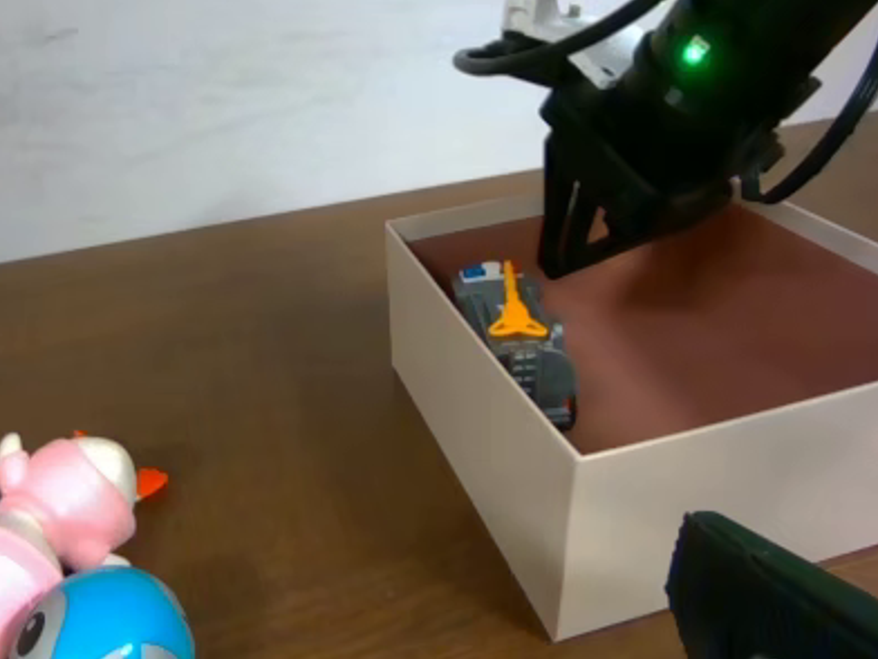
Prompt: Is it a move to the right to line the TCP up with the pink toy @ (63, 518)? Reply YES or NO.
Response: NO

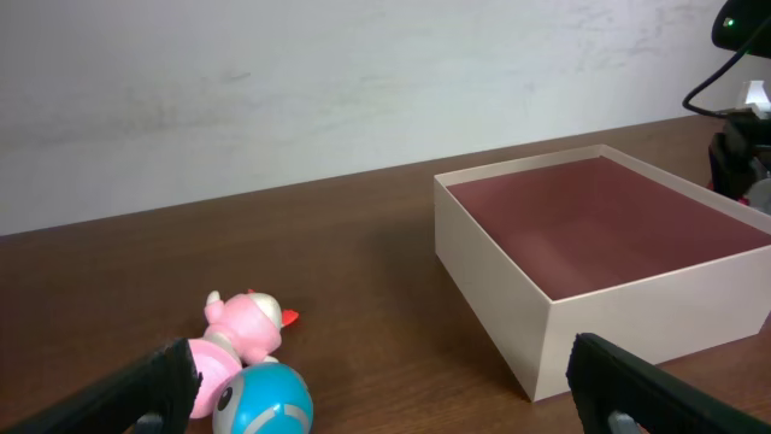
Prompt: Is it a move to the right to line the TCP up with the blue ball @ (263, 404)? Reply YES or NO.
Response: NO

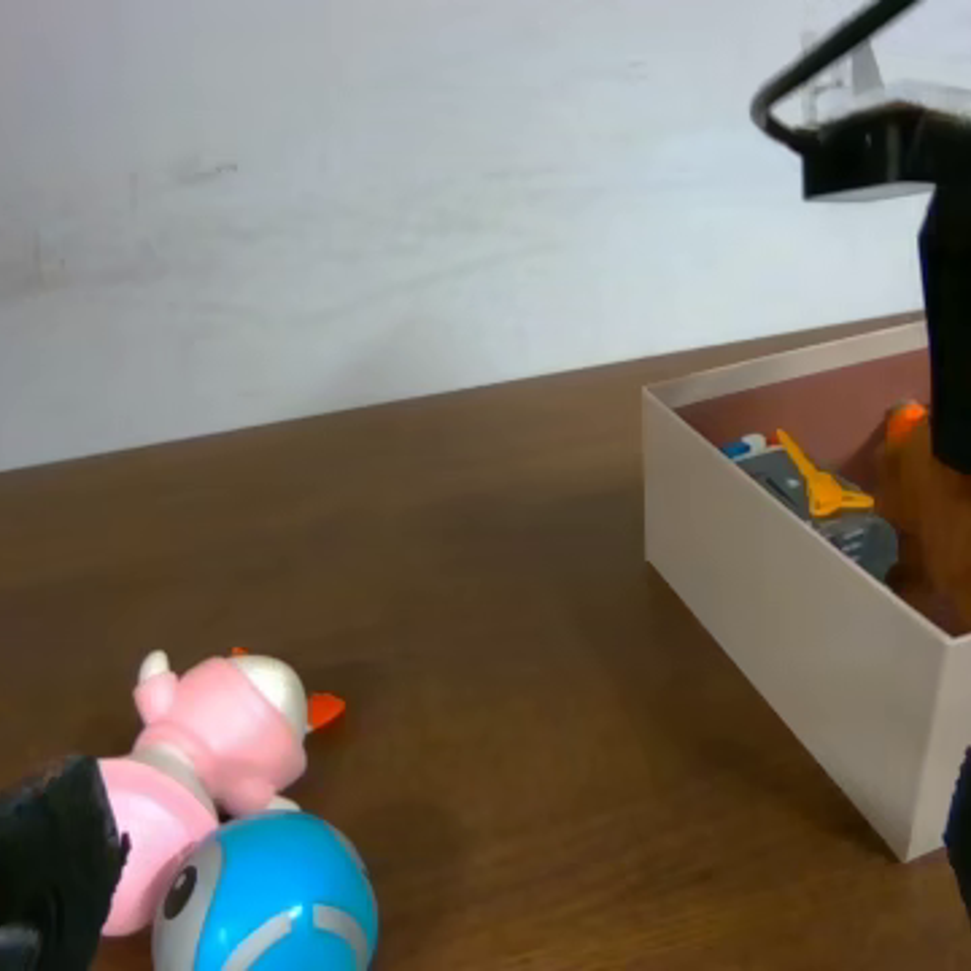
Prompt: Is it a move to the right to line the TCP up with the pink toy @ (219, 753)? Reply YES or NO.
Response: NO

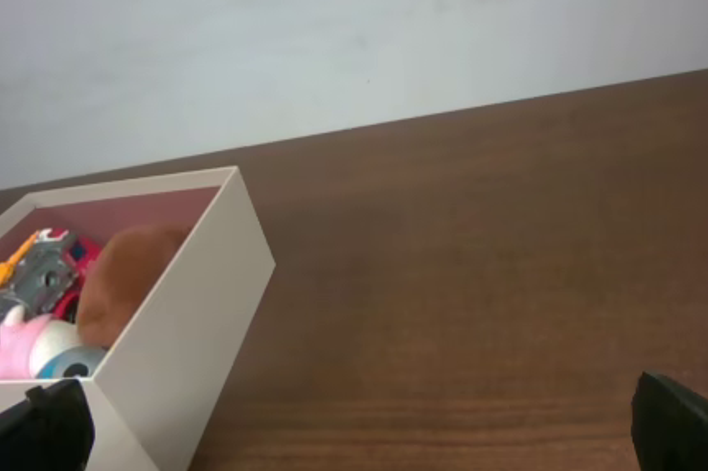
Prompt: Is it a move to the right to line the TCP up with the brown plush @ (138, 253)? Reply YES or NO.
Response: NO

